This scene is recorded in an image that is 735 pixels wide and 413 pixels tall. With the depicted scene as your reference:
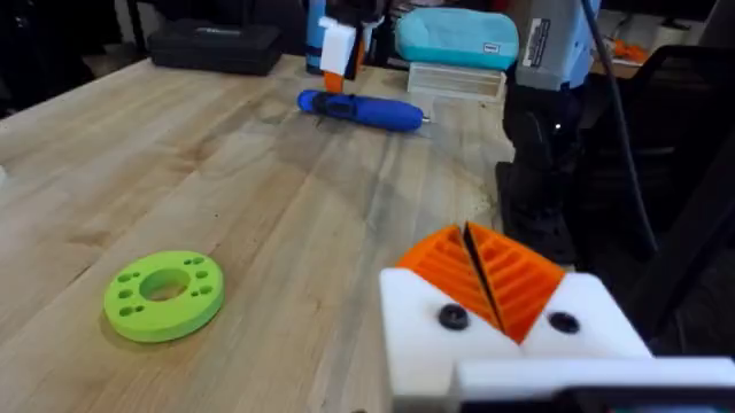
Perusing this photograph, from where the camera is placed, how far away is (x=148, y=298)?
0.345m

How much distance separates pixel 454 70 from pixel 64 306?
715 millimetres

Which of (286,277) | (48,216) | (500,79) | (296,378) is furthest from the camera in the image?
(500,79)

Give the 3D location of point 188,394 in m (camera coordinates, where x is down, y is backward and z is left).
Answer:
(0.126, -0.286, 0.120)

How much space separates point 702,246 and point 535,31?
261 mm

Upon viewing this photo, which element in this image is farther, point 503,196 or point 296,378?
point 503,196

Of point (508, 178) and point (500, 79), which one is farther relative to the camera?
point (500, 79)

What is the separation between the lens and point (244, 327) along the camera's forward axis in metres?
0.335

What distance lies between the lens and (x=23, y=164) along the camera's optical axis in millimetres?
501

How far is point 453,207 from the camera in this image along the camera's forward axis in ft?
1.655

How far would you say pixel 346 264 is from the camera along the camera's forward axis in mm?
406

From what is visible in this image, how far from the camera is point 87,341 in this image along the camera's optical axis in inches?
12.29

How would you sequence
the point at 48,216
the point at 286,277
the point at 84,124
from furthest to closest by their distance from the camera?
the point at 84,124 → the point at 48,216 → the point at 286,277

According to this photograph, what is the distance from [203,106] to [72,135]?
0.193m

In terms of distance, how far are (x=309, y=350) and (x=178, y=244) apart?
0.179 meters

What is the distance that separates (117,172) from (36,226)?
11.3cm

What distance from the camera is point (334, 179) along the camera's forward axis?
0.533 meters

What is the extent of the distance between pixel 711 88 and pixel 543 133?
602 mm

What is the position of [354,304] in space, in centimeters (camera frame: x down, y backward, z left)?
(8.2, -36.4, 0.9)

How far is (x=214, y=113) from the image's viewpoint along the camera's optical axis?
66.8 centimetres

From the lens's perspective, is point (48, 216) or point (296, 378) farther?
point (48, 216)

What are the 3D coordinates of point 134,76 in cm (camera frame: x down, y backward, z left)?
(-24.9, -77.5, 42.6)

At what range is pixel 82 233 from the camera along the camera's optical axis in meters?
0.410
